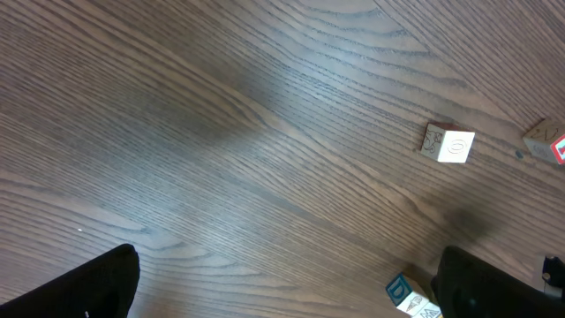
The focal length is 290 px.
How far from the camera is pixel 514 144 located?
0.31 meters

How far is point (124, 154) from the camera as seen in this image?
253 millimetres

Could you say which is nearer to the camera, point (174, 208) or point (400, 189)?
point (174, 208)

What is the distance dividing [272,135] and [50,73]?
18.4 cm

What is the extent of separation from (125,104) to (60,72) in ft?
0.17

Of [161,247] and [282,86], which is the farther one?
[161,247]

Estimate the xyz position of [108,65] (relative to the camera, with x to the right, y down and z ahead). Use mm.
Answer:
(-140, -75, 227)

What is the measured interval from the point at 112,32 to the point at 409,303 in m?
0.40

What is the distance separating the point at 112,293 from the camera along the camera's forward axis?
3.14 inches

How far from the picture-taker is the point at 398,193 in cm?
31.1

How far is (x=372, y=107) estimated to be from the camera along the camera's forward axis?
27.1 cm

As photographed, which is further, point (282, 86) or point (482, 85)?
point (482, 85)

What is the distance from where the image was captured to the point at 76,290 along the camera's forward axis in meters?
0.07

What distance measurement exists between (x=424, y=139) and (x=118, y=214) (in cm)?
31.0

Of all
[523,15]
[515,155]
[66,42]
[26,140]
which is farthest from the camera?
[515,155]

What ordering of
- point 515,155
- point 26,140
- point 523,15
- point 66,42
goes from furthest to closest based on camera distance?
point 515,155 → point 523,15 → point 26,140 → point 66,42

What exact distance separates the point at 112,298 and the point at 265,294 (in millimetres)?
281

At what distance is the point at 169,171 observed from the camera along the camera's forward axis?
26.5 centimetres

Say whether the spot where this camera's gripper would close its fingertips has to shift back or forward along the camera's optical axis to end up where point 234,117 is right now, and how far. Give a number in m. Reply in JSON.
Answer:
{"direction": "forward", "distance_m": 0.161}

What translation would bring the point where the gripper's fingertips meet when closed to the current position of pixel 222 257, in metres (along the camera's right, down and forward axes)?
(-0.065, 0.071, 0.212)

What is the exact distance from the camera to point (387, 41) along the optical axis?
252mm

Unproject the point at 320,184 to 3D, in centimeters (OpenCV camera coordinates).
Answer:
(3.8, 2.5, 29.2)

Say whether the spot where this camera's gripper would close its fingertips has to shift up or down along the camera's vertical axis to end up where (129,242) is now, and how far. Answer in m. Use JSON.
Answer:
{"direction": "down", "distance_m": 0.049}

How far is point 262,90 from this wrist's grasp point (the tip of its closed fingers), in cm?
18.3

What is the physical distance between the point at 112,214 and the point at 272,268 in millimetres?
174

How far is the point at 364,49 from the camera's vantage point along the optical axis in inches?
9.90

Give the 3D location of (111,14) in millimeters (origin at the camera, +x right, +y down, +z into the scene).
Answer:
(-131, -110, 215)
